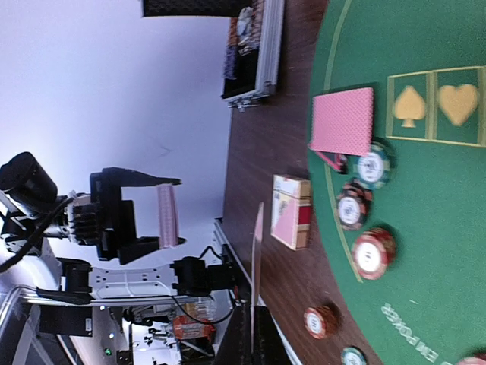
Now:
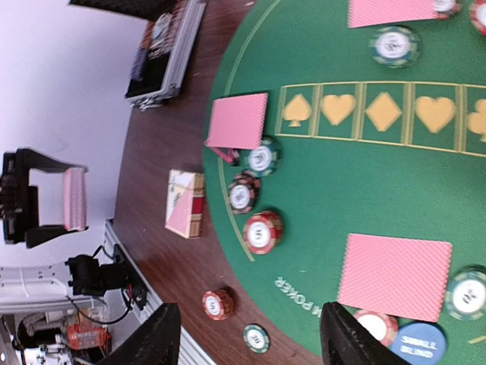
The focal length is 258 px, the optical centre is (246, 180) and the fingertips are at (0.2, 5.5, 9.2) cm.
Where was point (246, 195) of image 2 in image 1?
[356, 210]
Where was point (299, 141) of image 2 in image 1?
[415, 146]
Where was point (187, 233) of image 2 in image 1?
[294, 245]
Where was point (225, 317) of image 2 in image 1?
[325, 336]
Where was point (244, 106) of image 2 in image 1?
[347, 103]
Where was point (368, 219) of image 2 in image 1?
out of view
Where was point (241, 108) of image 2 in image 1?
[345, 106]
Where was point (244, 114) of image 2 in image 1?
[349, 114]
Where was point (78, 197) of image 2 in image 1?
[168, 215]
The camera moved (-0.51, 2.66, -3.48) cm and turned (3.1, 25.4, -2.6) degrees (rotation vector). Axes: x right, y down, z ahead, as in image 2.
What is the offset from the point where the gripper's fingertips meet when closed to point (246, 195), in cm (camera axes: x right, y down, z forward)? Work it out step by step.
Same point in image 1: (356, 210)
Lens distortion: small
Without the rotation = (356, 210) rotated by (-3.1, -25.4, 2.6) degrees = (234, 224)
Disparity in y = 224 − 195 = 29 px
Pixels from centre = 224 − 180 = 44 px
Depth = (focal length × move down − pixels from centre × move ahead) / disparity = (258 × 2.66 − 44 × (-3.48)) / 29 = (686.28 − (-153.12)) / 29 = 839.4 / 29 = 28.9 cm
Right of the camera = (x − centre x) × depth / focal length = (246 − 246) × 28.9 / 258 = 0.0 cm
Down from the camera = (y − centre y) × depth / focal length = (195 − 180) × 28.9 / 258 = 1.7 cm
Offset = (right, down, depth) − fingertips = (0.0, 1.7, 28.9) − (0.2, 5.5, 9.2) = (-0.2, -3.8, 19.7) cm
Would closing now pinch that exact spot? no
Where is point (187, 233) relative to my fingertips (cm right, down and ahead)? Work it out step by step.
Same point in image 1: (294, 245)
Lens distortion: small
Without the rotation = (294, 245) rotated by (-3.1, -25.4, 2.6) degrees = (174, 261)
Disparity in y = 261 − 233 = 28 px
Pixels from centre = 261 − 180 = 81 px
Depth = (focal length × move down − pixels from centre × move ahead) / disparity = (258 × 2.66 − 81 × (-3.48)) / 28 = (686.28 − (-281.88)) / 28 = 968.16 / 28 = 34.6 cm
Right of the camera ≈ -8.2 cm
Down from the camera ≈ 7.3 cm
Offset = (right, down, depth) − fingertips = (-8.2, 7.3, 34.6) − (0.2, 5.5, 9.2) = (-8.4, 1.8, 25.4) cm
Would closing now pinch that exact spot? no
